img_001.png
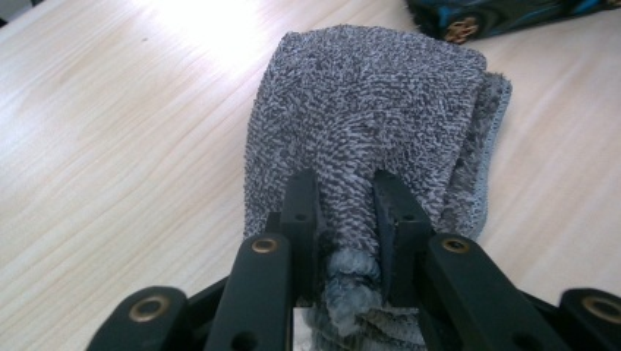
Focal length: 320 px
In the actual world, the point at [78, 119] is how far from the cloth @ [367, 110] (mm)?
209 millimeters
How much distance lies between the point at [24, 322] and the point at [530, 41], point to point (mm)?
315 millimeters
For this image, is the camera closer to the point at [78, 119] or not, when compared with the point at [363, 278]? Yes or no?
No
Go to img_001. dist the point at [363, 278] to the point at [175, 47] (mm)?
221 millimeters
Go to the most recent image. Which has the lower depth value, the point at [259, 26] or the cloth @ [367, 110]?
The cloth @ [367, 110]
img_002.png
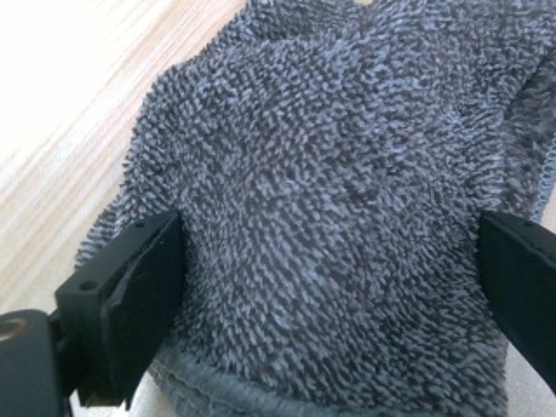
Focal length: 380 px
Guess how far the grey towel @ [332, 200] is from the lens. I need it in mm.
84 millimeters
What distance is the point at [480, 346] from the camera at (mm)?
79 millimeters
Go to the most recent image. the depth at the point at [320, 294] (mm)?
79 millimeters
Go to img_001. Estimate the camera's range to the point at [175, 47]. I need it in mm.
230 millimeters
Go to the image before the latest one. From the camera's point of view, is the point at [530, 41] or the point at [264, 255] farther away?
The point at [530, 41]
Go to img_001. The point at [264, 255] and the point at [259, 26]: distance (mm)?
202 millimeters
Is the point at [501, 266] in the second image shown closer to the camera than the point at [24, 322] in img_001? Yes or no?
Yes
